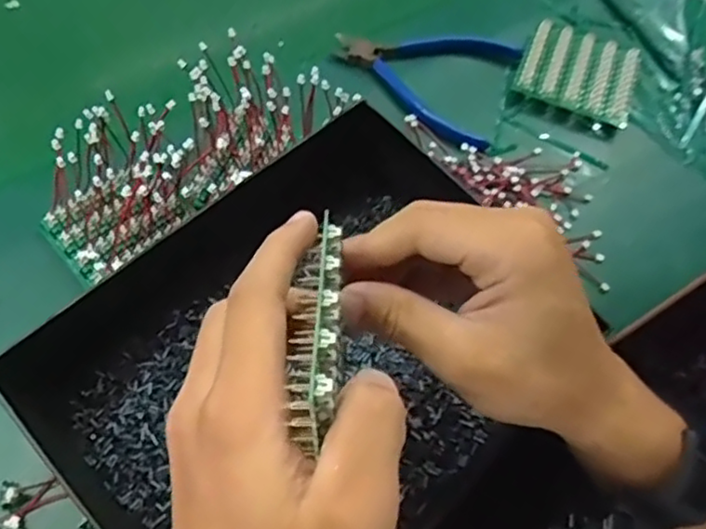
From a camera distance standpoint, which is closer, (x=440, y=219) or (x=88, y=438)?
(x=440, y=219)

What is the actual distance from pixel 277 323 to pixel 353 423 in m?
0.041

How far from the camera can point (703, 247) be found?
0.456 m

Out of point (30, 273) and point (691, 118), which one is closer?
point (30, 273)

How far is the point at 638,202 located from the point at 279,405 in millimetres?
370

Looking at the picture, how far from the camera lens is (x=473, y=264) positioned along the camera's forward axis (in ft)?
0.766

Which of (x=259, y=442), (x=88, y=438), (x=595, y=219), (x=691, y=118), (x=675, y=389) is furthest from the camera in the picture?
(x=675, y=389)

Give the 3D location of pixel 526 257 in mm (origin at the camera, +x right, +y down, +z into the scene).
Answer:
(61, -3, 228)

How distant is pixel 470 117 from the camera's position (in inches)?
19.18

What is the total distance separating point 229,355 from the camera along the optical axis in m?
0.198

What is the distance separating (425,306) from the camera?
246 mm

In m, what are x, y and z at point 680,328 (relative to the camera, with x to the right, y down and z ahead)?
(0.379, 0.074, 0.754)

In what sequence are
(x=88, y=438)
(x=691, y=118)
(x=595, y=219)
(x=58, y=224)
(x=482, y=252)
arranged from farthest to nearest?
(x=691, y=118) > (x=595, y=219) > (x=58, y=224) > (x=88, y=438) > (x=482, y=252)

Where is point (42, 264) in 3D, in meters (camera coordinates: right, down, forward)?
(-0.200, 0.000, 0.423)

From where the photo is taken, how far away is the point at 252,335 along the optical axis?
19.9cm

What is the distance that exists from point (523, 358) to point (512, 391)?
0.045 ft

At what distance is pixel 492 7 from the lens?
3.632 feet

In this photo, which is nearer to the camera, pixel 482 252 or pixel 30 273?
pixel 482 252

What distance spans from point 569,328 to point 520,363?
0.022 m

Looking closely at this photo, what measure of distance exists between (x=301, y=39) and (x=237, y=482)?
0.713 metres

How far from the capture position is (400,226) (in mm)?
241

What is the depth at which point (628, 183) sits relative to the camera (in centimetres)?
47.5

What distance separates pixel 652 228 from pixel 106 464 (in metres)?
0.379
